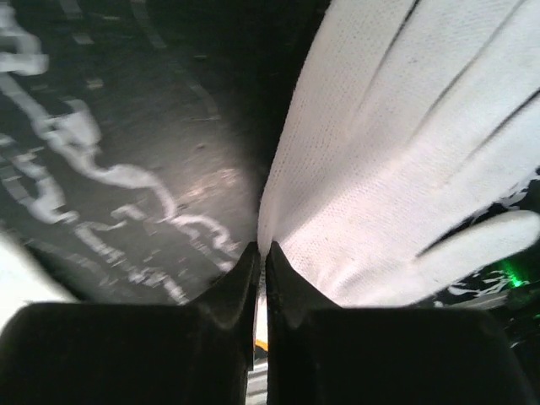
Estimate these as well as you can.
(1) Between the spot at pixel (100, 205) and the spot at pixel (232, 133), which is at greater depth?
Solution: The spot at pixel (100, 205)
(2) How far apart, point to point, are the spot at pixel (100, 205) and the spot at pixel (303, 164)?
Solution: Around 9.8cm
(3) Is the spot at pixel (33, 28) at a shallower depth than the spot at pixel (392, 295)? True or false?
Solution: True
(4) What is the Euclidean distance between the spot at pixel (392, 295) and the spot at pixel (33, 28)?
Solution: Around 20.6cm
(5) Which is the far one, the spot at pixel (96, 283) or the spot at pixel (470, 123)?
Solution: The spot at pixel (96, 283)
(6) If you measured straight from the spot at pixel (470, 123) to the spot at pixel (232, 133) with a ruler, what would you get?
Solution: Around 9.5cm
